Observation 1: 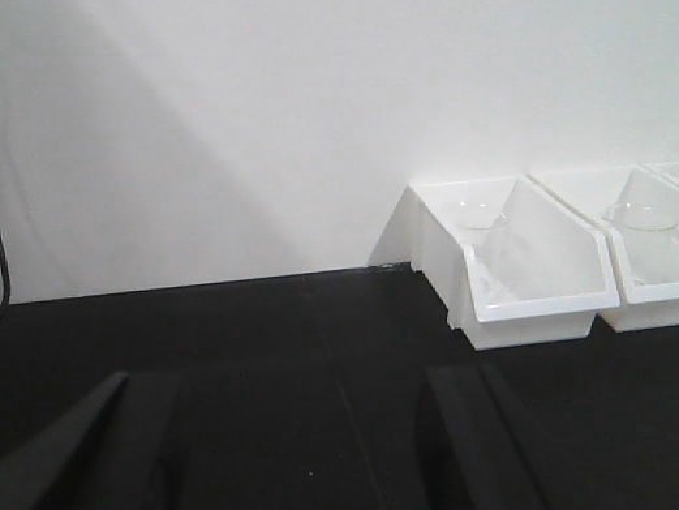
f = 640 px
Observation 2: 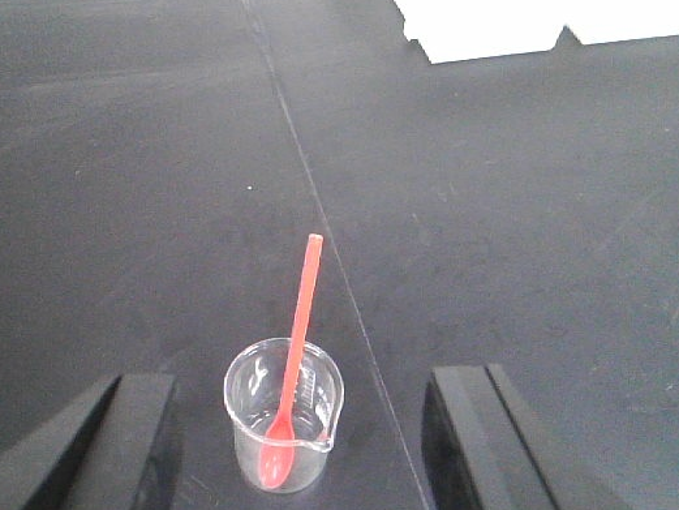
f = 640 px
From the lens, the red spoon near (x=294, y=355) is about 13.0 in away.
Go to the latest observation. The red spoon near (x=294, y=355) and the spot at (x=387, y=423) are 3.4 in apart.
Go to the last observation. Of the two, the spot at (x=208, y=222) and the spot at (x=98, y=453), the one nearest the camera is the spot at (x=98, y=453).
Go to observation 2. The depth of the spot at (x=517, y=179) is 20.8 in.
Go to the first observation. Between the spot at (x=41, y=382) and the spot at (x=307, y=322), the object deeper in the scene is the spot at (x=307, y=322).
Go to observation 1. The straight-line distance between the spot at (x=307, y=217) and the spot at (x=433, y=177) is 6.7 in.
